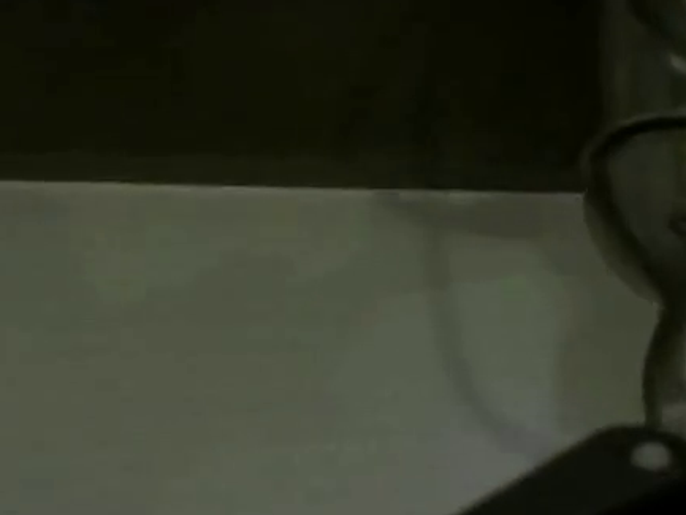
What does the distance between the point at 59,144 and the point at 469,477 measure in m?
0.173

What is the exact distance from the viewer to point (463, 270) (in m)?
0.386

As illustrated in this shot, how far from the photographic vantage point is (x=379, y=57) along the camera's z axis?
1.301 feet

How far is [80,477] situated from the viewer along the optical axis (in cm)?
38.8

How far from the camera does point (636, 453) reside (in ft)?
0.379

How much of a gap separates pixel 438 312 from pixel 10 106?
0.509 ft

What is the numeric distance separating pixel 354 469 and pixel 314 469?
1.2cm

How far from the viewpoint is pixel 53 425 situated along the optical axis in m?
0.394

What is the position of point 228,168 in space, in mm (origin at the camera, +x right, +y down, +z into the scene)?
(-36, -29, 402)

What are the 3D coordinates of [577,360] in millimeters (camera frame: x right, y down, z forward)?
(76, 34, 372)

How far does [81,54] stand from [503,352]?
170 mm

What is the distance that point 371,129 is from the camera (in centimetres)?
39.4

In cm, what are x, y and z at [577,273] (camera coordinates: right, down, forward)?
(7.7, 0.5, 37.9)

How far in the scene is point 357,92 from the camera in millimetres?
396

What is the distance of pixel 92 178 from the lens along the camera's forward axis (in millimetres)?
413

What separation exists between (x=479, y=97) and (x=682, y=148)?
0.135 metres

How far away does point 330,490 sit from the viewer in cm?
37.4

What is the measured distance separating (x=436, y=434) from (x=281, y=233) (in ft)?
0.279
